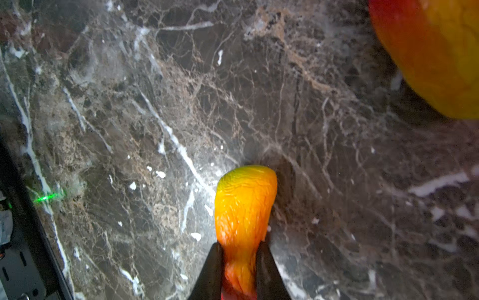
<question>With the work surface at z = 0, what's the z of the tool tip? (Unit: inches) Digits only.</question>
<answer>1.1</answer>
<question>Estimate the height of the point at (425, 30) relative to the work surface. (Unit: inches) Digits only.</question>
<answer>1.1</answer>
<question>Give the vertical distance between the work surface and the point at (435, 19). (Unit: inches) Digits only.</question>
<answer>1.2</answer>
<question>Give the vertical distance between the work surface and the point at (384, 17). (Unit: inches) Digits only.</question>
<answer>0.8</answer>
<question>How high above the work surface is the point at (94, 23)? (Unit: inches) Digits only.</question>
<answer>0.0</answer>
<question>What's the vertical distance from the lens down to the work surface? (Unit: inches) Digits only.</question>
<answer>4.5</answer>
